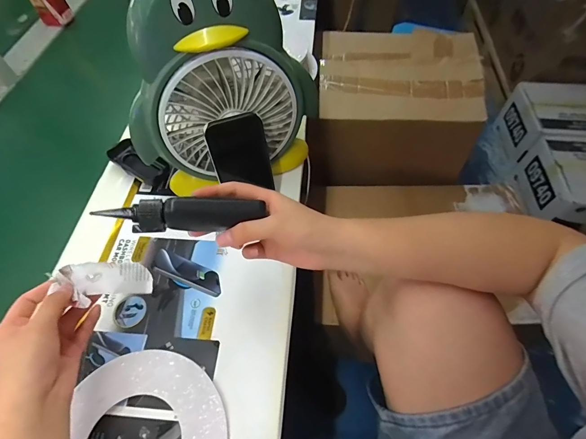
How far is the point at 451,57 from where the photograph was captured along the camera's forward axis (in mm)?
906

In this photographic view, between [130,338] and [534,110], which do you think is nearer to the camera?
[130,338]

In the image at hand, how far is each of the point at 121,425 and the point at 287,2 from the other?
0.99m

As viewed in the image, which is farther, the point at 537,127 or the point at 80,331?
the point at 537,127

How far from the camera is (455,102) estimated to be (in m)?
0.81

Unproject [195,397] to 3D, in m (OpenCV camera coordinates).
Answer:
(-0.110, 0.202, 0.371)

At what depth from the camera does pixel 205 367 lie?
39.0 cm

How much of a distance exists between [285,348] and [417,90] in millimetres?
737

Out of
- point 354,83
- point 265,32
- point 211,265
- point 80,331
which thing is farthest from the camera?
point 354,83

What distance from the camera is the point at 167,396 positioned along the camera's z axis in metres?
0.37

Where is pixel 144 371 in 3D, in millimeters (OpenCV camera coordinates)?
(-177, 181, 391)

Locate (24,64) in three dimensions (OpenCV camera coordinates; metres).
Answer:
(-0.603, -0.348, 0.735)

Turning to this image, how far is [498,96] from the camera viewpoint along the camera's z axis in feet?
5.94

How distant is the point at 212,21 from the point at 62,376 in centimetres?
38.0

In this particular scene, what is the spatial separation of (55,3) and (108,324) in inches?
33.18

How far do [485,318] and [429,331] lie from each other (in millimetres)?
55

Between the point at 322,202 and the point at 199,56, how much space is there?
0.64 m

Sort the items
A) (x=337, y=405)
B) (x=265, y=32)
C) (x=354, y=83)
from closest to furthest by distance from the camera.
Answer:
(x=265, y=32)
(x=354, y=83)
(x=337, y=405)

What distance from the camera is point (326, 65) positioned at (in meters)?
1.01

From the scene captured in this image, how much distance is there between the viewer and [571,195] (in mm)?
1142

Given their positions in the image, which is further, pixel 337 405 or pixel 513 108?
pixel 513 108

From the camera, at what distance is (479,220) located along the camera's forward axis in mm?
329

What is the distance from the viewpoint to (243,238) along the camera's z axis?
1.001 ft
